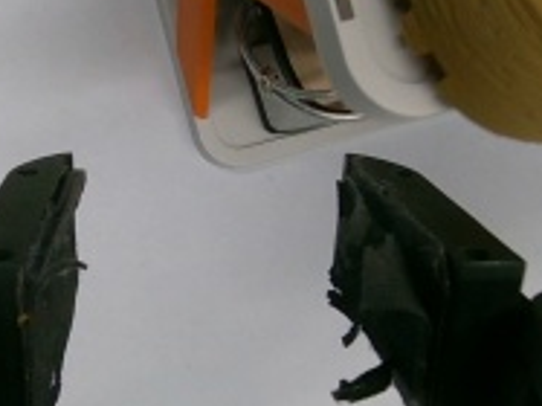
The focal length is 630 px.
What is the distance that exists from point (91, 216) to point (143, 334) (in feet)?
0.22

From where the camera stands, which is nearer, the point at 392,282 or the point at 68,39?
the point at 392,282

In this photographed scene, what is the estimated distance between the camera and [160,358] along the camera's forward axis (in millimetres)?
327

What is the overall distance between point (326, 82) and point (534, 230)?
0.631 ft

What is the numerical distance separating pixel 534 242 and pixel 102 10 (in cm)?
28.9

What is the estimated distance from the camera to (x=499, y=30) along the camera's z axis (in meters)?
0.15

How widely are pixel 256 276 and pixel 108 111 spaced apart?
119 mm

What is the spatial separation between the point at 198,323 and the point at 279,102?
12.4cm

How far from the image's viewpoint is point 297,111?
0.34 m

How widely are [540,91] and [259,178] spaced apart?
0.656 feet

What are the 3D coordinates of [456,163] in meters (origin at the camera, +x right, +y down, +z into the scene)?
(0.106, -0.024, 0.395)

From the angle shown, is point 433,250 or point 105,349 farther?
point 105,349

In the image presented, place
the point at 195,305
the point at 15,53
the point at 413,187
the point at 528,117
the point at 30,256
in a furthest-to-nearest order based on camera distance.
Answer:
the point at 195,305 > the point at 15,53 > the point at 528,117 > the point at 413,187 > the point at 30,256

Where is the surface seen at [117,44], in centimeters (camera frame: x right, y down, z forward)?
(-8.2, -8.4, 32.3)

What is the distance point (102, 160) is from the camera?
31.9 centimetres

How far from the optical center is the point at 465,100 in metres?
0.17

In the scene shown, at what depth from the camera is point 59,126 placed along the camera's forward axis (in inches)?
12.24

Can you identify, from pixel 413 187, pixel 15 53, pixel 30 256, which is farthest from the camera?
pixel 15 53

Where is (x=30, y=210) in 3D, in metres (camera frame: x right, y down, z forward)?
(-0.033, 0.001, 0.083)

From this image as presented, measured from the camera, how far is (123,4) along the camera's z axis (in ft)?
1.06

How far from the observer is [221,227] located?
1.118ft

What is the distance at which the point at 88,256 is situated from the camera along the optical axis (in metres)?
0.32

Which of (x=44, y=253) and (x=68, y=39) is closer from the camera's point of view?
(x=44, y=253)
